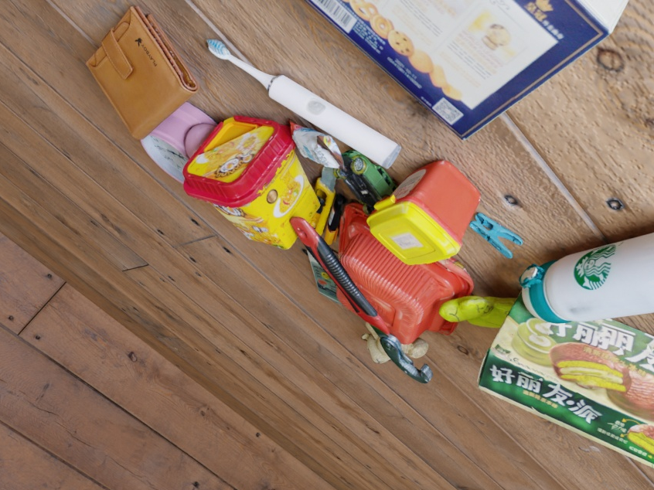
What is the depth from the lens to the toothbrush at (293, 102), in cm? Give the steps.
Opposite edges: (207, 44), (396, 159)
Physical size across the view ~ 21.8 cm
Size in pixels = sqrt((396 - 207)**2 + (159 - 44)**2) = 221 px
Focal length ~ 710 px
Depth = focal length * physical size / size in pixels = 710 * 21.8 / 221 = 70.0 cm
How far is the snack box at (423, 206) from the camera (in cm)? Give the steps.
Opposite edges: (390, 252), (470, 181)
Physical size across the view ~ 10.3 cm
Size in pixels = sqrt((470 - 390)**2 + (252 - 181)**2) = 107 px
Depth = focal length * physical size / size in pixels = 710 * 10.3 / 107 = 68.3 cm
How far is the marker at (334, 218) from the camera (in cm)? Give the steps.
Opposite edges: (341, 194), (328, 243)
Physical size across the view ~ 6.3 cm
Size in pixels = sqrt((341 - 328)**2 + (243 - 194)**2) = 51 px
Depth = focal length * physical size / size in pixels = 710 * 6.3 / 51 = 87.7 cm
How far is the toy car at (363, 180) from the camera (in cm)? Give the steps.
Opposite edges: (344, 152), (383, 198)
Physical size across the view ~ 6.4 cm
Size in pixels = sqrt((383 - 344)**2 + (198 - 152)**2) = 60 px
Depth = focal length * physical size / size in pixels = 710 * 6.4 / 60 = 75.7 cm
